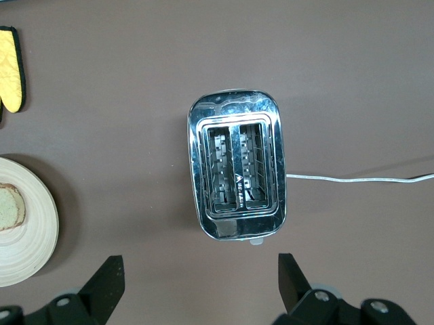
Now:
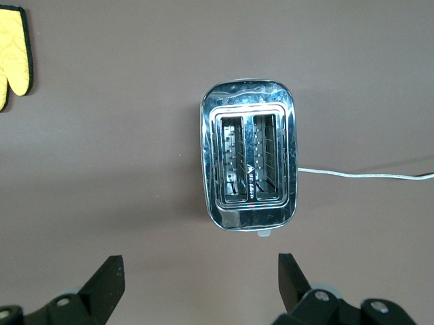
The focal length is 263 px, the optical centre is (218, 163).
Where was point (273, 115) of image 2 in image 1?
[259, 124]
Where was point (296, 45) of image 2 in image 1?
[283, 54]
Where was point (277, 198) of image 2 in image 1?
[267, 206]
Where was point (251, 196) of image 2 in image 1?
[241, 205]
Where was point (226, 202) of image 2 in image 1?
[216, 211]
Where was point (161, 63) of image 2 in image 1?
[151, 76]
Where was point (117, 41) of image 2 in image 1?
[107, 56]
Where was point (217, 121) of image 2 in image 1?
[204, 132]
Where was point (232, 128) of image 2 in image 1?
[222, 137]
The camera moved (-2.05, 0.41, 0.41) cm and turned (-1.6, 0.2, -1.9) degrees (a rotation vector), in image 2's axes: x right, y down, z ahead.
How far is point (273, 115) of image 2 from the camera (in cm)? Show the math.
Same point in image 1: (259, 124)
Lens distortion: small
Without the rotation = (259, 124) rotated by (1.6, -0.2, 1.9) degrees = (260, 118)
Disparity in x = 260 - 273 = -13 px
Pixels from centre = 260 - 218 = 42 px
Depth = (focal length × move right - pixels from centre × move ahead) / disparity = (263 × (-2.05) - 42 × 0.41) / (-13) = (-539.15 - 17.22) / (-13) = -556.37 / (-13) = 42.8 cm
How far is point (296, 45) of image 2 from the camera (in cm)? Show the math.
Same point in image 1: (283, 54)
Lens distortion: small
Without the rotation = (283, 54) rotated by (1.6, -0.2, 1.9) degrees = (287, 48)
Disparity in x = 287 - 296 = -9 px, too small to triangulate
Estimated depth ≈ 57.4 cm
